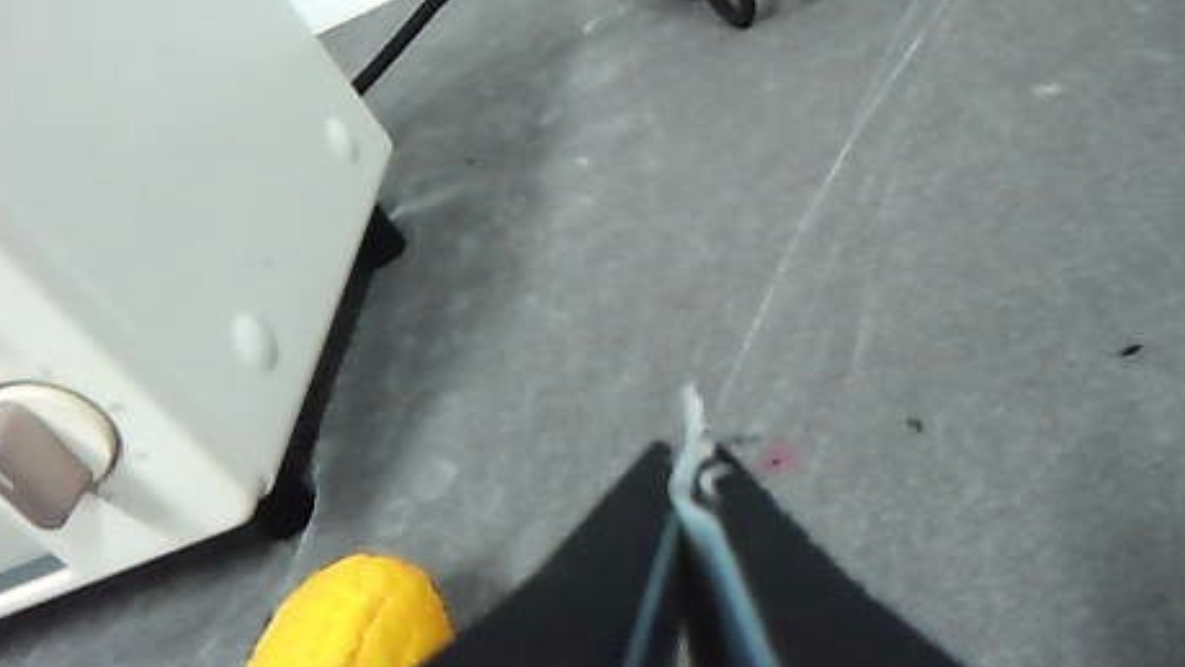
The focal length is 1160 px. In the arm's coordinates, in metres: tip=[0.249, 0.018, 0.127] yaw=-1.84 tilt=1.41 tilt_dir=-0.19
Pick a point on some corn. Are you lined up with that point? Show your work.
Corn: pixel (354, 627)
Where the gripper would land if it went straight down: below the image
Gap right in the image ≈ -0.116 m
Gap up in the image ≈ 0.077 m
Image right, in the arm's axes = (cos(yaw), sin(yaw)) = (cos(-1.84), sin(-1.84)) = (-0.266, -0.964)
Image up, in the arm's axes = (-sin(yaw), cos(yaw)) = (0.964, -0.266)
Move = gap right · image right + gap up · image up = -0.116 · (-0.266, -0.964) + 0.077 · (0.964, -0.266) = (0.105, 0.091) m
New position = tip + move = (0.249, 0.018) + (0.105, 0.091) = (0.354, 0.109) m
Length of the move = √(0.105² + 0.091²) = 0.139 m
Lined up (within 0.02 m)? 0.139 ≥ 0.02, so no
